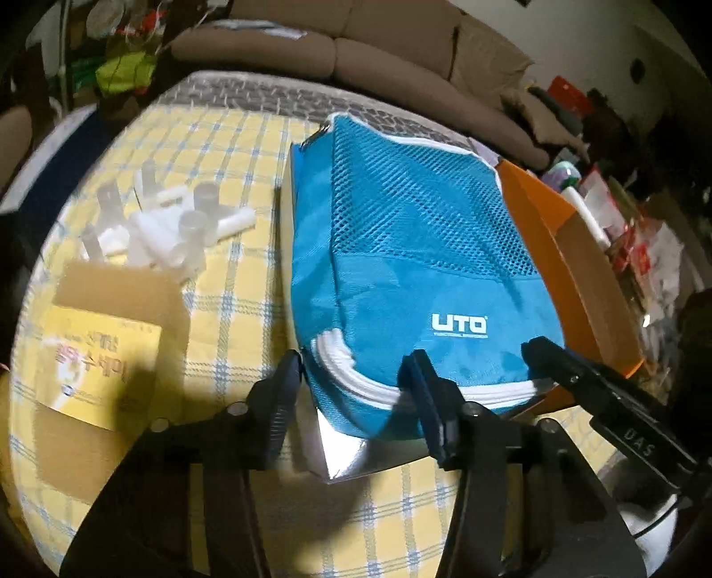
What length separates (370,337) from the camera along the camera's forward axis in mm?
113

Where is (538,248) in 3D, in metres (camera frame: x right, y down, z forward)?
(0.193, -0.040, 0.238)

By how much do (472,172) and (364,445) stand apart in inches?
8.88

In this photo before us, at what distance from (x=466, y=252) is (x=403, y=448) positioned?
4.66 inches

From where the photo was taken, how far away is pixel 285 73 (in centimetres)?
69.9

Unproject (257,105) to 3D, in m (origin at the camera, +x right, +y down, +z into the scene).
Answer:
(-0.139, -0.263, 0.318)

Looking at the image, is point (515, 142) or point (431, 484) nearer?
point (431, 484)

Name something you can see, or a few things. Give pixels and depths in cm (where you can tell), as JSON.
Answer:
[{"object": "yellow-labelled packet", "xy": [103, 356]}, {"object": "white plastic tubes", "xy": [174, 227], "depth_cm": 13.6}, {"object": "silvery sheet", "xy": [338, 458], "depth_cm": 10.0}, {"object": "blue mesh pouch", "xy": [414, 285]}, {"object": "yellow checked tablecloth", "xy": [232, 147], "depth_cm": 25.2}]

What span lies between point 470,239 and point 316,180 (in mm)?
107

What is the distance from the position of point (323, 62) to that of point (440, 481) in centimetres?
106.7

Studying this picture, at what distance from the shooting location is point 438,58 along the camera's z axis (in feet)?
3.498

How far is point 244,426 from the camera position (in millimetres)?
68

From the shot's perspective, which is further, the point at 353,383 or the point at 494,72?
the point at 494,72

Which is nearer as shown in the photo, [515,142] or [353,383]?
[353,383]

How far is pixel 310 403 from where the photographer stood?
0.375 feet

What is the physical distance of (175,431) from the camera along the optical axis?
0.061 meters

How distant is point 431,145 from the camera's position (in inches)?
8.50

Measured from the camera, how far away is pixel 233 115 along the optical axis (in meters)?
0.283
